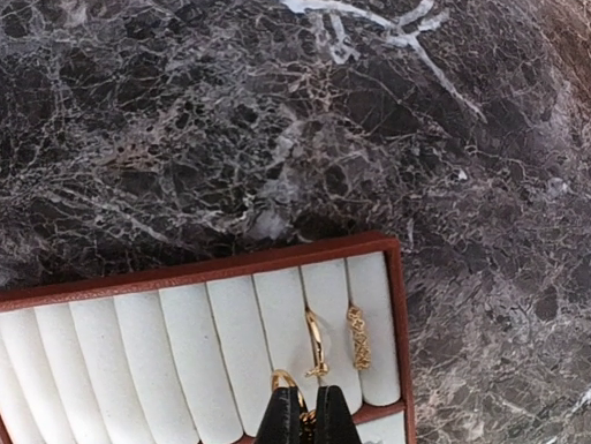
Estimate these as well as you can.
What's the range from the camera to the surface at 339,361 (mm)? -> 120 millimeters.
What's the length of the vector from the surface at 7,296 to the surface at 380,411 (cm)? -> 13.2 centimeters.
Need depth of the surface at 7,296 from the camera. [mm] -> 107 millimeters.
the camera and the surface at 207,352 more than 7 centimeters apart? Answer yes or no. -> Yes.
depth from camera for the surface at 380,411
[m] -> 0.124 meters.
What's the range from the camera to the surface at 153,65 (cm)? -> 12.7 centimeters.
